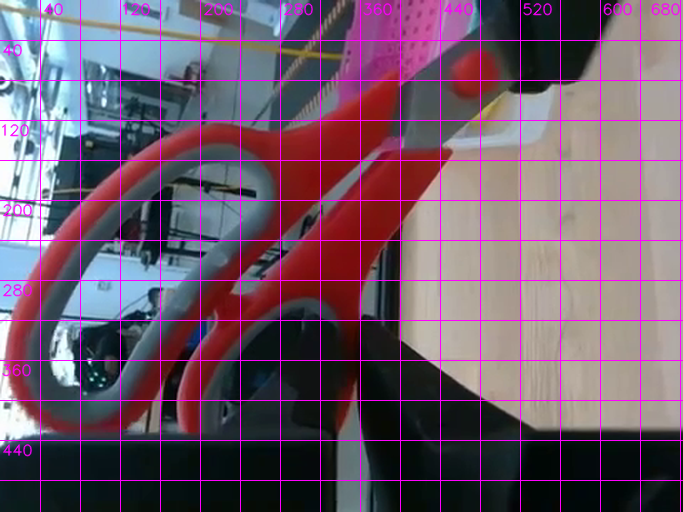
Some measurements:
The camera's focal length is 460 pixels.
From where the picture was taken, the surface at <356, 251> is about 10.2 centimetres away.
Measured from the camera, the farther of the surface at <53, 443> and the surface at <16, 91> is the surface at <16, 91>.
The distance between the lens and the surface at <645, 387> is 27.6 centimetres.
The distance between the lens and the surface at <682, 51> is 28.6 centimetres.
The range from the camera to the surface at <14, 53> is 387.2 centimetres.
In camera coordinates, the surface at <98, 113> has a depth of 442.9 centimetres.
